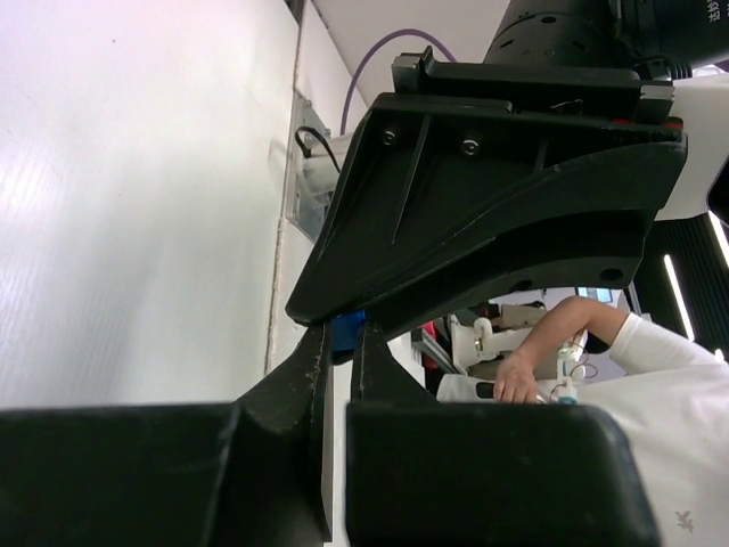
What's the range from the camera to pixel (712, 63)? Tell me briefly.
Approximately 6.9 inches.
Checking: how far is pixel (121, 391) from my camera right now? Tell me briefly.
About 11.4 inches from the camera.
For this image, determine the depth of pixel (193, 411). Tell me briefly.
Somewhere near 1.6 inches.
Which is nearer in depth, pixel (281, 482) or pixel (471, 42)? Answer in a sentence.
That's pixel (281, 482).
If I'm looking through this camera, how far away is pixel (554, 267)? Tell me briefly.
6.4 inches.
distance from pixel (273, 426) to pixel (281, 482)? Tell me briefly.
Best guess: 0.3 inches.
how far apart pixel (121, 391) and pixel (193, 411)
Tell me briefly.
11.6 inches
